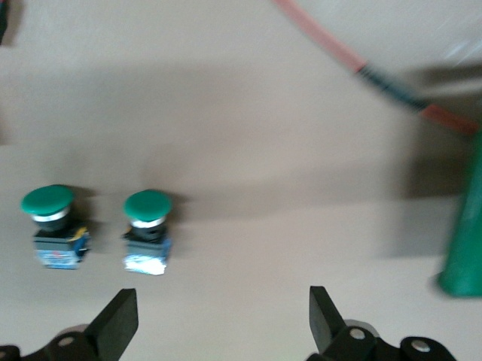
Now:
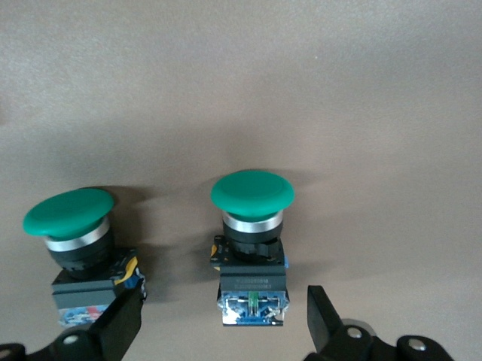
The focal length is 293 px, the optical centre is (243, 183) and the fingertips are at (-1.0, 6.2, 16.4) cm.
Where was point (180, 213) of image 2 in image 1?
[112, 206]
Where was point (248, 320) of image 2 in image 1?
[142, 270]
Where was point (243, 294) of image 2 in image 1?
[139, 256]
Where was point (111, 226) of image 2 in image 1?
[70, 209]
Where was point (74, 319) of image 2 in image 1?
[45, 256]
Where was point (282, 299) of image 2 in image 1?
[160, 262]
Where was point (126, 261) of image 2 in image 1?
[77, 229]
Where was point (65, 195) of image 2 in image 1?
[45, 189]
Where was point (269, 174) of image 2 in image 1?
[159, 196]
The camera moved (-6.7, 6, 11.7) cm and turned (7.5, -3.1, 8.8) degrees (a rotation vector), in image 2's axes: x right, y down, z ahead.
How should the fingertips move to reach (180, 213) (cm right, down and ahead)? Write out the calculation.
Match in image 1: (112, 206)
Lens distortion: small
Without the rotation = (112, 206) rotated by (-7.5, 3.1, -8.8) degrees = (136, 263)
Parallax in y = 263 - 213 = 50 px
Pixels from centre = 263 - 183 = 80 px
Depth = (focal length * move down - pixels from centre * move ahead) / parallax = (293 * 6 - 80 * 11.7) / 50 = (1758 - 936) / 50 = 822 / 50 = 16.4 cm
Right of the camera = (x - centre x) * depth / focal length = (180 - 243) * 16.4 / 293 = -3.5 cm
Down from the camera = (y - centre y) * depth / focal length = (213 - 183) * 16.4 / 293 = 1.7 cm
Offset = (right, down, depth) - fingertips = (-3.5, 1.7, 16.4) - (-1.0, 6.2, 16.4) = (-2.5, -4.5, 0.0) cm
Would the fingertips close on that exact spot? no
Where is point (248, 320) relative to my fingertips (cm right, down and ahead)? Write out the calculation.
Match in image 1: (142, 270)
Lens distortion: small
Without the rotation = (142, 270) rotated by (-7.5, 3.1, -8.8) degrees = (173, 326)
Parallax in x = 173 - 248 = -75 px
Pixels from centre = 173 - 243 = -70 px
Depth = (focal length * move right - pixels from centre * move ahead) / parallax = (293 * (-6.7) - (-70) * 11.7) / (-75) = (-1963.1 - (-819)) / (-75) = -1144.1 / (-75) = 15.3 cm
Right of the camera = (x - centre x) * depth / focal length = (248 - 243) * 15.3 / 293 = 0.3 cm
Down from the camera = (y - centre y) * depth / focal length = (320 - 183) * 15.3 / 293 = 7.2 cm
Offset = (right, down, depth) - fingertips = (0.3, 7.2, 15.3) - (-1.0, 6.2, 16.4) = (1.3, 1.0, -1.1) cm
Would the fingertips close on that exact spot? yes
